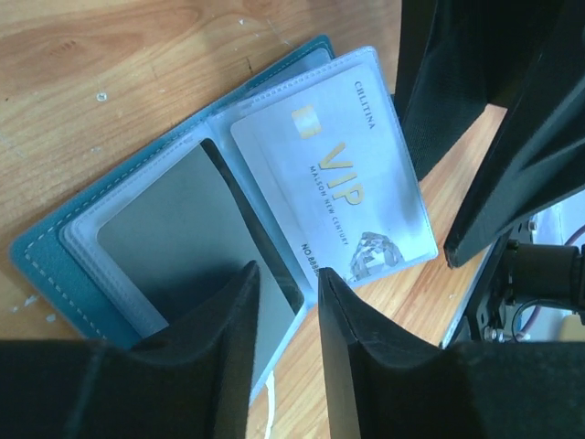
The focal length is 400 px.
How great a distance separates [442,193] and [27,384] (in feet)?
1.018

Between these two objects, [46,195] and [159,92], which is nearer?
[46,195]

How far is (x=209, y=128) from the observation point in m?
0.138

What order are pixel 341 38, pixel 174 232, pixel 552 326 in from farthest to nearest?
pixel 552 326, pixel 341 38, pixel 174 232

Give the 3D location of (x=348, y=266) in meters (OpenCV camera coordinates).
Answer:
(0.023, 0.019, 0.163)

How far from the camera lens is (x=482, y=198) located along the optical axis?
0.130 m

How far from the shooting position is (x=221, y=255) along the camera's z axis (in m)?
0.139

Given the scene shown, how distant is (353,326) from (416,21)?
4.56 inches

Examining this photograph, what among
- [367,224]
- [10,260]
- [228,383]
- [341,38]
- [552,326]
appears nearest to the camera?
[228,383]

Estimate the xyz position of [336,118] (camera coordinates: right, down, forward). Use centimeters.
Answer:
(1.6, -3.6, 14.1)

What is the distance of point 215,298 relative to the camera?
0.354 feet

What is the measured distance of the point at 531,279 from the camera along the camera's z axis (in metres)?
0.377

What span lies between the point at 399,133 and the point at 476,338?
0.941 ft

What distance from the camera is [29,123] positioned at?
0.351 feet

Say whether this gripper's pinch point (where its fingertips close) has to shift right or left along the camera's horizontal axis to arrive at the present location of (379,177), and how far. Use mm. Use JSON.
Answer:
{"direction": "right", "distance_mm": 34}

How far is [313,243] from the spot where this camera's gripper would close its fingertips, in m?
0.018

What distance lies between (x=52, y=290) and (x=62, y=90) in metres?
0.057

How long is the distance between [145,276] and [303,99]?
7.9cm

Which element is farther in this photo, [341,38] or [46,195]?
[341,38]

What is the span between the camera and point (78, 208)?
11.0 centimetres

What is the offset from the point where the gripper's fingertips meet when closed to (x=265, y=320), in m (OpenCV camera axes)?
(-0.009, 0.019, 0.005)

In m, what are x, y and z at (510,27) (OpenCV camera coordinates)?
(0.083, -0.073, 0.149)

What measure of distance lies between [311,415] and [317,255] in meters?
0.090

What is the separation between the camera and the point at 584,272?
352 millimetres

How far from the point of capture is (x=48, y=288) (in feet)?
0.339

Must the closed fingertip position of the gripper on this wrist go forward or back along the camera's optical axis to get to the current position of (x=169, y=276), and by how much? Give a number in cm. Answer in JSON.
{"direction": "back", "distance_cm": 2.6}

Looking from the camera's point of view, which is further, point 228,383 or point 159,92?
point 159,92
